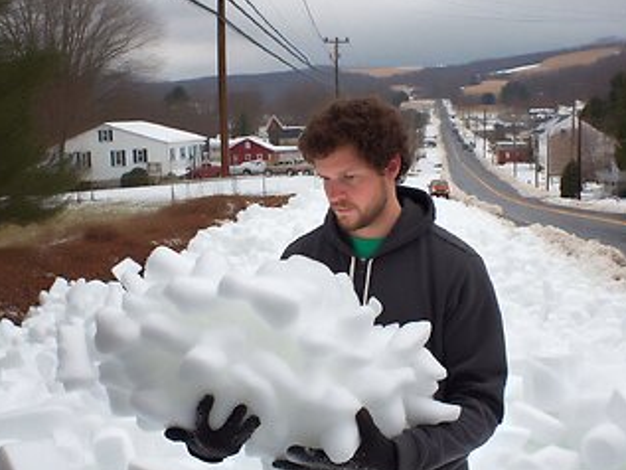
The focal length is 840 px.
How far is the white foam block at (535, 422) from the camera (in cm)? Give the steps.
Endpoints: (508, 408), (562, 436)
Real size: about 19.9 cm
Apparent size = sqrt((562 - 508)^2 + (436 - 408)^2) = 61 px
Distance from the camera = focal length * real size / apparent size = 840 * 19.9 / 61 = 274.0 cm
